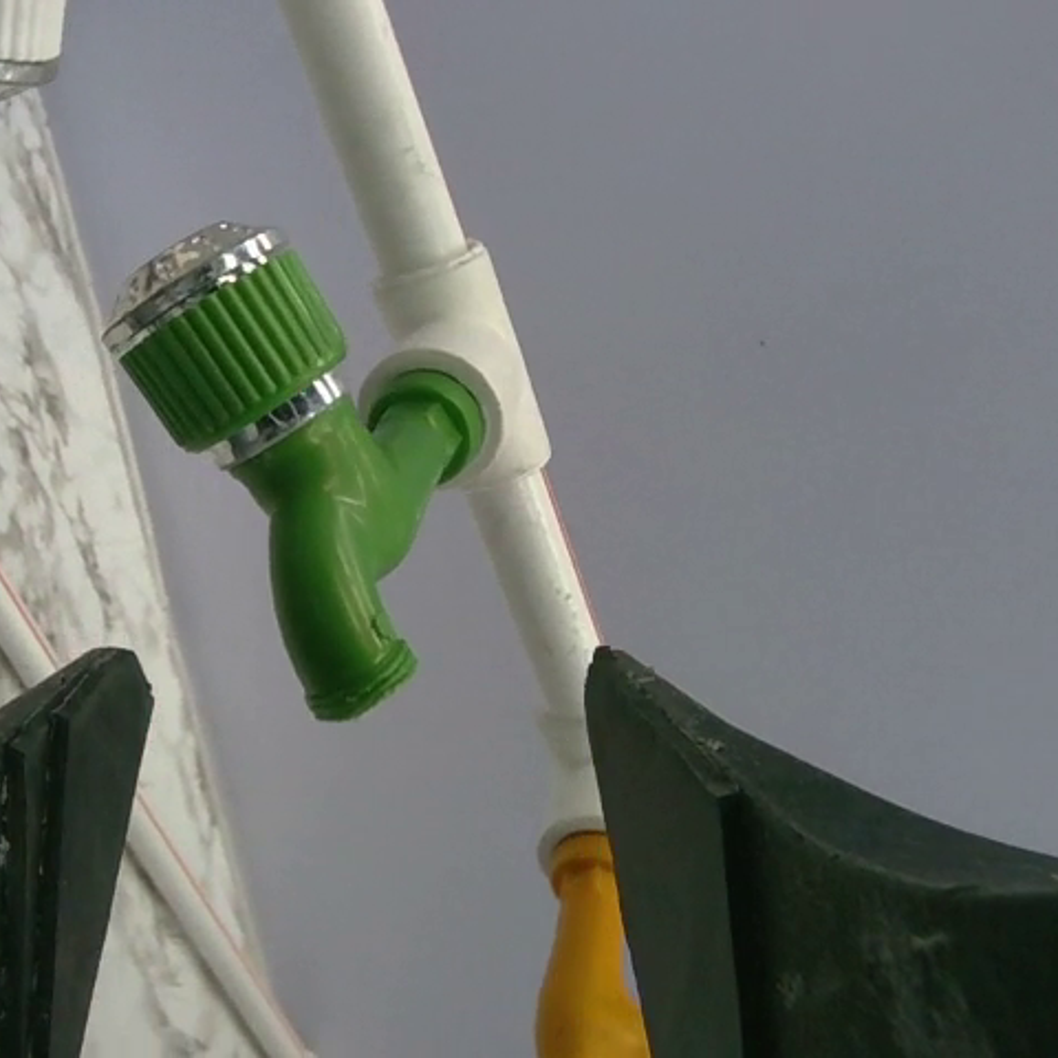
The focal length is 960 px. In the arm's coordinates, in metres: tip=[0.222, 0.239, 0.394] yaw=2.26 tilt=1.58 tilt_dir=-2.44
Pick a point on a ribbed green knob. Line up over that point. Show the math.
Ribbed green knob: pixel (223, 336)
Going straight down, the gripper lands: left of the picture
Gap right in the picture: about -0.034 m (measured in the arm's xy plane; from this camera angle, the point appears right of the landing spot)
Gap up in the picture: about 0.045 m
Picture right, in the arm's axes = (cos(yaw), sin(yaw)) = (cos(2.26), sin(2.26)) = (-0.636, 0.772)
Picture up, in the arm's axes = (-sin(yaw), cos(yaw)) = (-0.772, -0.636)
Move = gap right * picture right + gap up * picture up = -0.034 * (-0.636, 0.772) + 0.045 * (-0.772, -0.636) = (-0.013, -0.055) m
New position = tip + move = (0.222, 0.239) + (-0.013, -0.055) = (0.209, 0.184) m
Distance to move = sqrt((-0.013)^2 + (-0.055)^2) = 0.057 m
Lined up before the move (within 0.02 m)? 0.057 >= 0.02, so no
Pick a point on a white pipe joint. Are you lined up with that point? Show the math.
White pipe joint: pixel (439, 303)
Going straight down, the gripper lands: left of the picture
Gap right in the picture: about 0.027 m
Gap up in the picture: about 0.123 m
Picture right, in the arm's axes = (cos(yaw), sin(yaw)) = (cos(2.26), sin(2.26)) = (-0.636, 0.772)
Picture up, in the arm's axes = (-sin(yaw), cos(yaw)) = (-0.772, -0.636)
Move = gap right * picture right + gap up * picture up = 0.027 * (-0.636, 0.772) + 0.123 * (-0.772, -0.636) = (-0.112, -0.057) m
New position = tip + move = (0.222, 0.239) + (-0.112, -0.057) = (0.110, 0.182) m
Distance to move = sqrt((-0.112)^2 + (-0.057)^2) = 0.126 m
Lined up (within 0.02 m)? 0.126 >= 0.02, so no
